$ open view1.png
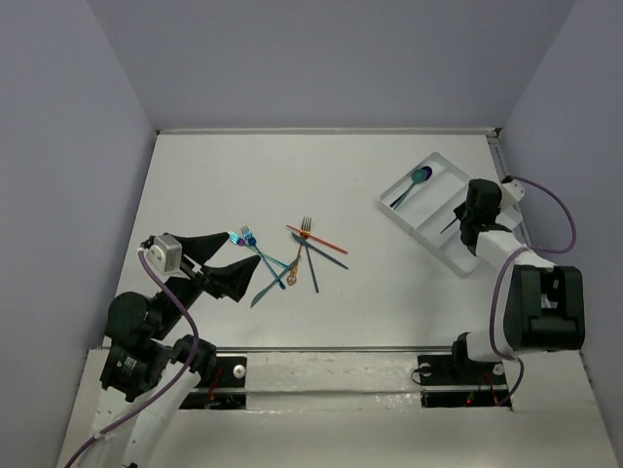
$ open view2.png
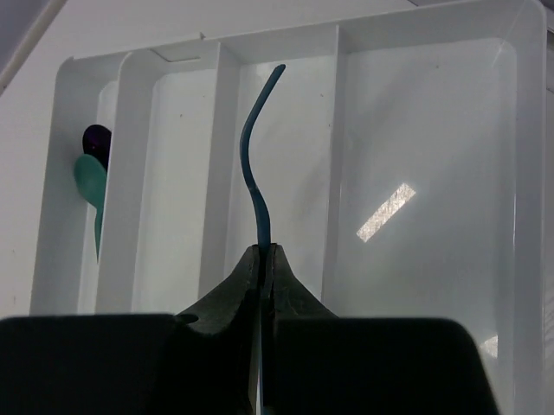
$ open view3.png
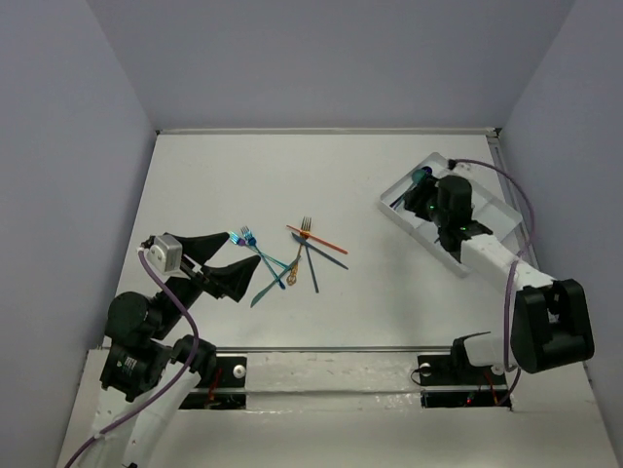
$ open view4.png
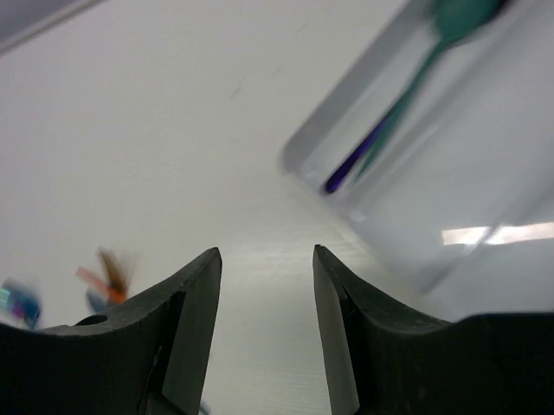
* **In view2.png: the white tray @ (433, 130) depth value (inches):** 8.1
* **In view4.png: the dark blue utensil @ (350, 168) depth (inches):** 10.6
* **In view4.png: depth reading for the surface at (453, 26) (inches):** 9.7
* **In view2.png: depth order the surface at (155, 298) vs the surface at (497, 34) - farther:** surface at (155, 298)
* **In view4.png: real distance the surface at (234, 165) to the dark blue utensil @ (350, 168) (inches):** 4.4
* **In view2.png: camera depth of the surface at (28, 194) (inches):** 13.0
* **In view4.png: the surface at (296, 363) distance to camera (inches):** 10.5
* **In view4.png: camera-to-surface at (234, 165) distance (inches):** 12.7
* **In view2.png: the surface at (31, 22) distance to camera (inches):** 14.3
